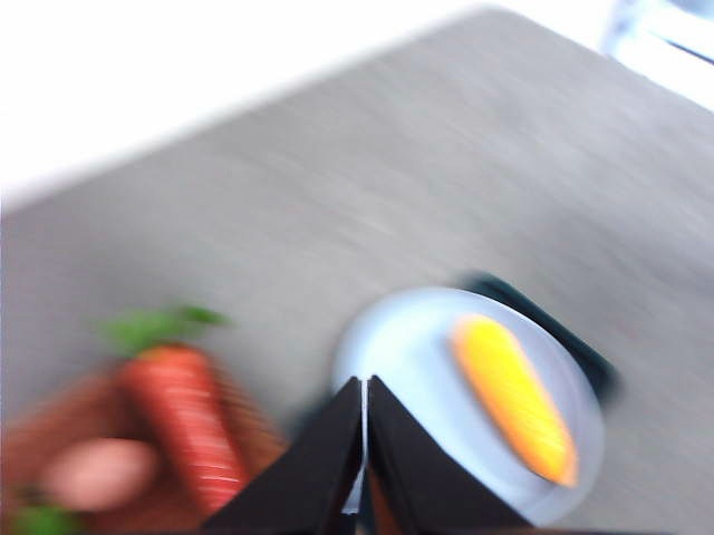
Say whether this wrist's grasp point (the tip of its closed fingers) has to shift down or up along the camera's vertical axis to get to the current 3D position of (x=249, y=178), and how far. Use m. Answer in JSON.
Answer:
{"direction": "up", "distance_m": 0.139}

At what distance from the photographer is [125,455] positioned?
363 mm

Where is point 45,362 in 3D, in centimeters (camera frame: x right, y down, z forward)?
(-27.9, 8.3, 44.5)

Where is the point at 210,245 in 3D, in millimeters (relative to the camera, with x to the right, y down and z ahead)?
(-167, -24, 548)

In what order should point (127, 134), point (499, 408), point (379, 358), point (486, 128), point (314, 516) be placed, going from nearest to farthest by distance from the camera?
1. point (314, 516)
2. point (499, 408)
3. point (379, 358)
4. point (127, 134)
5. point (486, 128)

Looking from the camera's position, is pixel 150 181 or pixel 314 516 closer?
pixel 314 516

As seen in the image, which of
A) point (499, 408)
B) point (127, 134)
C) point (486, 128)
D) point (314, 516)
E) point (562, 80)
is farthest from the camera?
point (562, 80)

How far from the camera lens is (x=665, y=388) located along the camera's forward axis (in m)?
0.470

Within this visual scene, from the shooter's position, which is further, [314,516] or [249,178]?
[249,178]

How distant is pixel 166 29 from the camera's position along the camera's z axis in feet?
1.913

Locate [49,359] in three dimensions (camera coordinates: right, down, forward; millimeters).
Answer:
(-277, 80, 447)

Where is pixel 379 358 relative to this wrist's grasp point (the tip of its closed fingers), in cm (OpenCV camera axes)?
(1.2, 5.4, 34.5)

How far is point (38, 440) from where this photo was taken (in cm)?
36.1

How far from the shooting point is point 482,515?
0.224ft

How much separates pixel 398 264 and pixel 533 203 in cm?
19.9

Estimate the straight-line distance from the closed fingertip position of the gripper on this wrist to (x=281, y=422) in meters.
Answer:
0.326

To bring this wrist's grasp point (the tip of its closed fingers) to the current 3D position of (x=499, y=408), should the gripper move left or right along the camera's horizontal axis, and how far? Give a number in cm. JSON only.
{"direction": "right", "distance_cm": 11.2}

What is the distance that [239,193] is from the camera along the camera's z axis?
602 millimetres

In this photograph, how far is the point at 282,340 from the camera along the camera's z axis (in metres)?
0.477

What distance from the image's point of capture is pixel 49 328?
0.469m

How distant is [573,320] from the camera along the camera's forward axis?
1.679ft

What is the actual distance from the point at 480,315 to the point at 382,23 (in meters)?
0.550

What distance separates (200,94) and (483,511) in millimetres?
693

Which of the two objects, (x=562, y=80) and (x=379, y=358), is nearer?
(x=379, y=358)

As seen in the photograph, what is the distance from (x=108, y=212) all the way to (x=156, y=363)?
282 millimetres

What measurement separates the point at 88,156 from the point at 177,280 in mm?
229

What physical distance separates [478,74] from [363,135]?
0.246 meters
